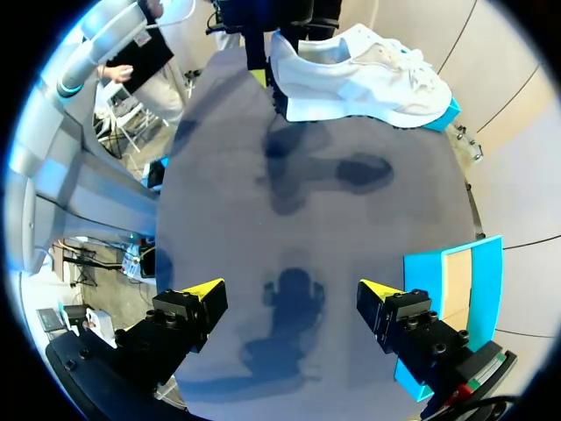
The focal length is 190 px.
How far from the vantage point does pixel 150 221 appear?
68.4 cm

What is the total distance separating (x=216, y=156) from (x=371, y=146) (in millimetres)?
422

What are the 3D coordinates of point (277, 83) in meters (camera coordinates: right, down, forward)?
(-0.018, -0.159, 0.181)

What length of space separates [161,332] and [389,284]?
444 millimetres

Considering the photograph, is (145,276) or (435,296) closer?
(435,296)

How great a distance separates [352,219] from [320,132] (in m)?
0.250

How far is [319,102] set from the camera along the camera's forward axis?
0.196 meters

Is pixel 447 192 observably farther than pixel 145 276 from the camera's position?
No

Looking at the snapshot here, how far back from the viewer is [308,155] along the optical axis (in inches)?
17.52

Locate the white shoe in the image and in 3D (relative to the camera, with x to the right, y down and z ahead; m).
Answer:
(359, 70), at (0.072, -0.155, 0.142)

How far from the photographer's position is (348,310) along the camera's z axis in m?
0.362

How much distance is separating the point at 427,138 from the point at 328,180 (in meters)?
0.412

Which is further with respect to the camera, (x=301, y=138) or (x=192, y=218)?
(x=301, y=138)

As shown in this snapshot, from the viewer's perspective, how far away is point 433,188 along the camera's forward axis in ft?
1.385

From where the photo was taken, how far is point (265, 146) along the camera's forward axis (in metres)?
0.453

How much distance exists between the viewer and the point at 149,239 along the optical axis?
81.3cm

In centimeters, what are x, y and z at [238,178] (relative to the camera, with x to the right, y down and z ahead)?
(-13.3, -9.2, 43.5)

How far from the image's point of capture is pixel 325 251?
393 millimetres
